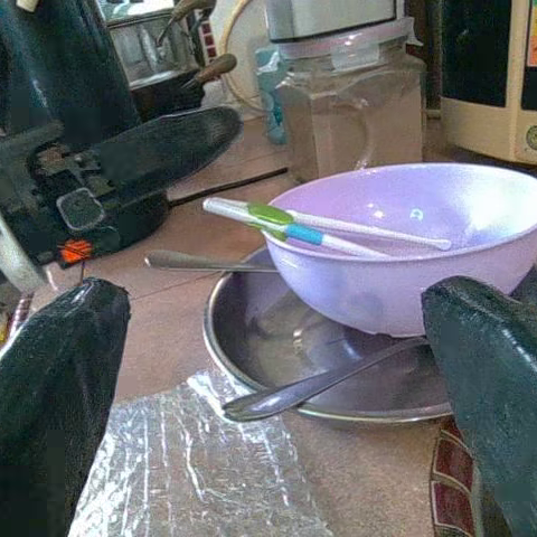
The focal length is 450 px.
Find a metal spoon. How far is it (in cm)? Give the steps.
Location: (166, 260)
Endpoints: (144, 259), (252, 263)
Size in pixels = sqrt((252 - 144)^2 + (263 - 259)^2) = 108 px
True size: about 6.9 cm
Depth = focal length * true size / size in pixels = 450 * 6.9 / 108 = 28.8 cm
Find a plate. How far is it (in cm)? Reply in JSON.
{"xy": [264, 336], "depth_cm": 27.7}
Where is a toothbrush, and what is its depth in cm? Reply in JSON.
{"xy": [270, 218], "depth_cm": 22.7}
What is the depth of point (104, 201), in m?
0.19
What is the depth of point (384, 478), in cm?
18.3
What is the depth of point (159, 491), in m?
0.20
